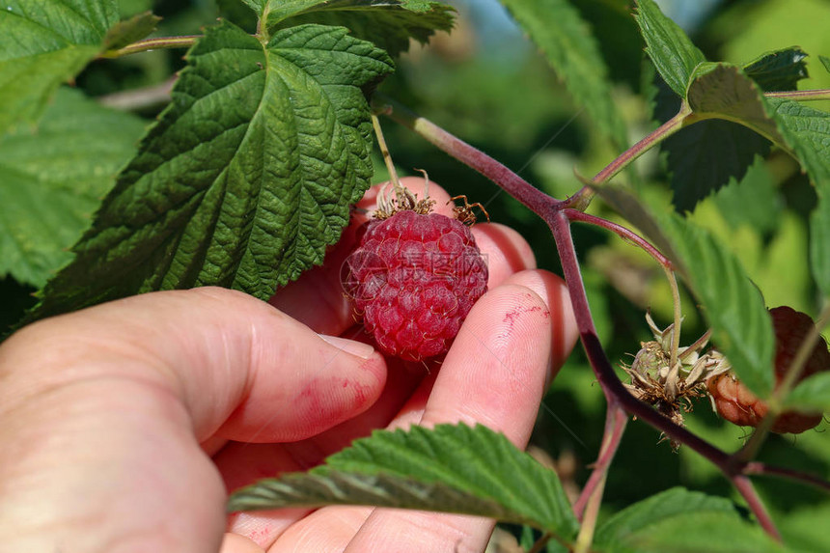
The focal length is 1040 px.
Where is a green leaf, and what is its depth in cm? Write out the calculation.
Location: (235, 170)
Endpoints: (32, 315), (371, 45)
Apparent span = sqrt((371 - 32)^2 + (315 - 45)^2) = 433 px
True span: about 5.8 cm
Depth = focal length * true span / apparent span = 1040 * 5.8 / 433 = 13.9 cm
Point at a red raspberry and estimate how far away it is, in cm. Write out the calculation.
Location: (415, 281)
Endpoints: (400, 356), (430, 213)
Apparent span = sqrt((430 - 400)^2 + (356 - 213)^2) = 146 px
True span: about 2.2 cm
Depth = focal length * true span / apparent span = 1040 * 2.2 / 146 = 15.7 cm
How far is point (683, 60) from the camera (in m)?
0.144
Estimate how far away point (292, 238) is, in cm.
14.6
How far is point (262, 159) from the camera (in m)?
0.140
